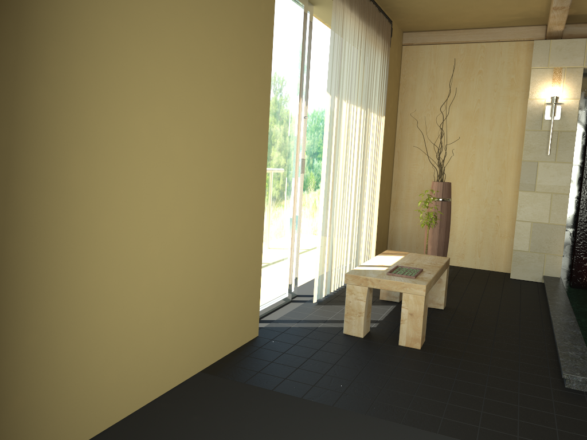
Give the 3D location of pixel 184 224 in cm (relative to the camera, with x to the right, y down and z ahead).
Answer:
(-51, 6, 238)

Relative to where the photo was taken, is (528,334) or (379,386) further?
(528,334)

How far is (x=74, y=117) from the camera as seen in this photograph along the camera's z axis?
1.74 metres

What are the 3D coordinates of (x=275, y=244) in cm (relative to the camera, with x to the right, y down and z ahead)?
(-13, 23, 369)

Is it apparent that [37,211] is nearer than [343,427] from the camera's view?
Yes

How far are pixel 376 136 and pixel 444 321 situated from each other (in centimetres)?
211

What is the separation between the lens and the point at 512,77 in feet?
17.9

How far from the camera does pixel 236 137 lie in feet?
8.95

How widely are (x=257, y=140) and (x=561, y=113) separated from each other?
3569 mm

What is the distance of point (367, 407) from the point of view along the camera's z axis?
7.65 feet

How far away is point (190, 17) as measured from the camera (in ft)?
7.46

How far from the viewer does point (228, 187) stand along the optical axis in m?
2.70

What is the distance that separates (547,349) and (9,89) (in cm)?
325

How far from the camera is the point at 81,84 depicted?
175 centimetres

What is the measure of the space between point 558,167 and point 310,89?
3.82m

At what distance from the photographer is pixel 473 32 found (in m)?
5.59

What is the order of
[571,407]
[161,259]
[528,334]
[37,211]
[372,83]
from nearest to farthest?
[37,211], [161,259], [571,407], [528,334], [372,83]

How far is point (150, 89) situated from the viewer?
208 cm

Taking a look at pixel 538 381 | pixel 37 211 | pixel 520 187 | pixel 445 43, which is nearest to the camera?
pixel 37 211

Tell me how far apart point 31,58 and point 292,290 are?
2905 millimetres

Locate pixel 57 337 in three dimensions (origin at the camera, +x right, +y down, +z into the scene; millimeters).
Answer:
(-819, 433, 1760)

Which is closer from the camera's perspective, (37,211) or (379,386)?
(37,211)

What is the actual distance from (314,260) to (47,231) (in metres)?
4.17
